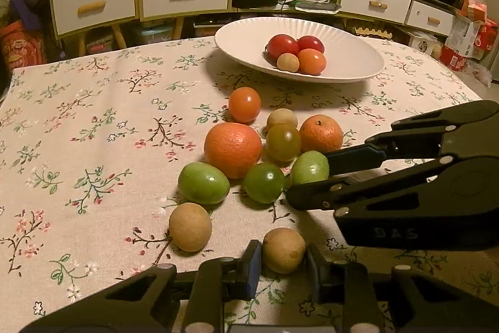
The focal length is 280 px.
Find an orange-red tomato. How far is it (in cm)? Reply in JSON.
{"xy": [245, 105], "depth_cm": 23.7}
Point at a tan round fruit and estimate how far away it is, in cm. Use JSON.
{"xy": [283, 250], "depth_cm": 14.3}
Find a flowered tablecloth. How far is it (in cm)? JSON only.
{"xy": [85, 137], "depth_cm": 20.8}
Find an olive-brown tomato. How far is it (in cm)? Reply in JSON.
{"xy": [283, 142], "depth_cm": 21.0}
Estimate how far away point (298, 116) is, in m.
0.261
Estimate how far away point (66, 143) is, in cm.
19.9
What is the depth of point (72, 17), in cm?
72.0
